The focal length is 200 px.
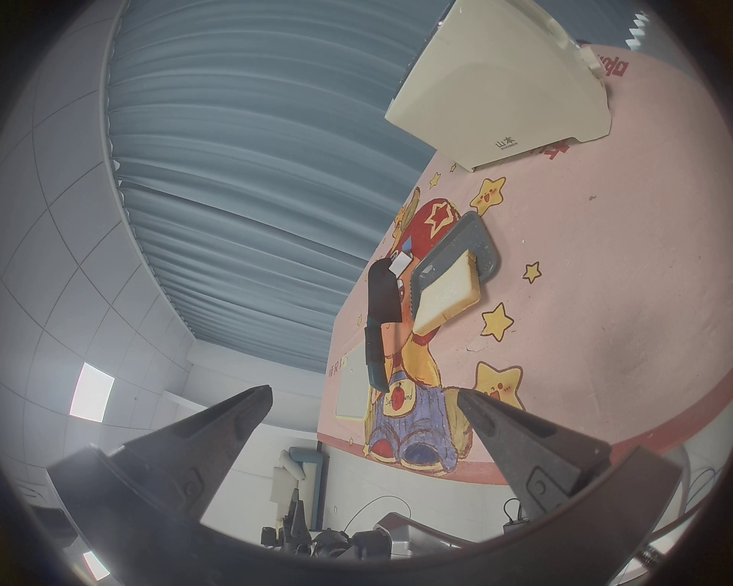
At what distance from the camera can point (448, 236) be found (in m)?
0.274

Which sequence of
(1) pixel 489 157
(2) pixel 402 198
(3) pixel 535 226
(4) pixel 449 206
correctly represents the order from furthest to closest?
(2) pixel 402 198, (4) pixel 449 206, (1) pixel 489 157, (3) pixel 535 226

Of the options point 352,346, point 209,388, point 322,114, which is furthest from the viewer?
point 209,388

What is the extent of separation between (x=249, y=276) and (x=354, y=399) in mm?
1546

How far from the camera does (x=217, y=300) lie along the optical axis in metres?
1.909

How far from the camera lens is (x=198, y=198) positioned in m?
0.970

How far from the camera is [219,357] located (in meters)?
3.062

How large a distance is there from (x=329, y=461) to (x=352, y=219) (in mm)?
3639

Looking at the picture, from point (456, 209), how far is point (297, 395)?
13.119ft

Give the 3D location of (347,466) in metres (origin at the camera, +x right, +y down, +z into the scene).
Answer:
(-0.244, 2.289, 2.070)

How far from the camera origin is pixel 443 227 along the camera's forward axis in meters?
0.314

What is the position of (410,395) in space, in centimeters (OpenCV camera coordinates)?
(6.4, 14.9, 26.4)

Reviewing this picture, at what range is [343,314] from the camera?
2.891 ft

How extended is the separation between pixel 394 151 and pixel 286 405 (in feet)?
13.124

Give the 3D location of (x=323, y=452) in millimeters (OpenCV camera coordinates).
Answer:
(-780, 2924, 2970)

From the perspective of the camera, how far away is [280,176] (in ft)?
3.151

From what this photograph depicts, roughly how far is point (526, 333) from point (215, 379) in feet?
14.212

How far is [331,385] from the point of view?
28.11 inches

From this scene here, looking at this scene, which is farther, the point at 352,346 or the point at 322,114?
the point at 322,114

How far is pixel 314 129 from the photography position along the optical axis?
29.27 inches

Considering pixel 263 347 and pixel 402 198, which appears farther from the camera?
pixel 263 347

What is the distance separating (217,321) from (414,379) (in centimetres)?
293.2

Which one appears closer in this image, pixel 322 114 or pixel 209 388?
pixel 322 114
